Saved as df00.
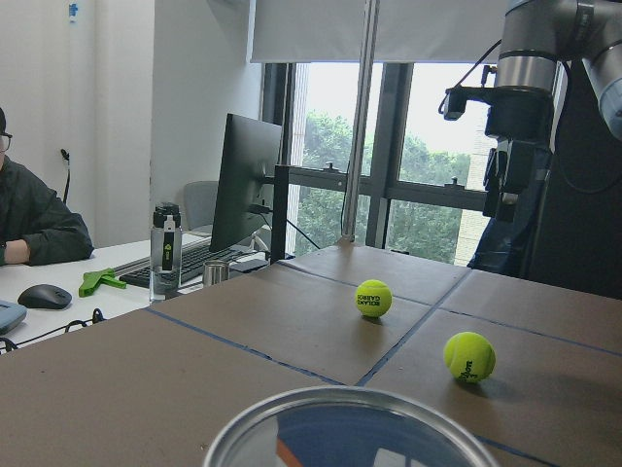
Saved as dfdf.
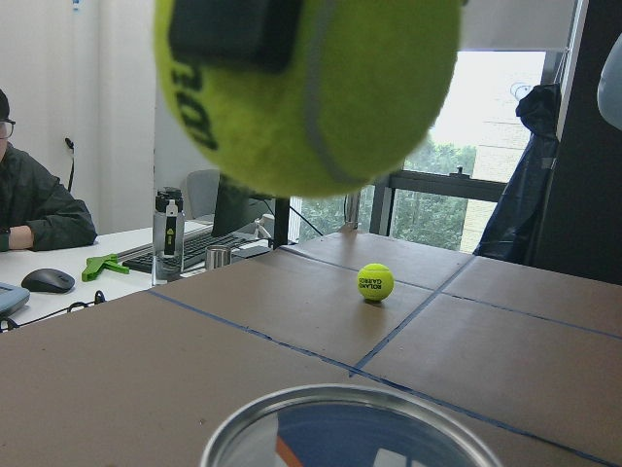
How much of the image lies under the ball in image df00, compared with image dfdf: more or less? less
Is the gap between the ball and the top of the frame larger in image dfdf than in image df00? no
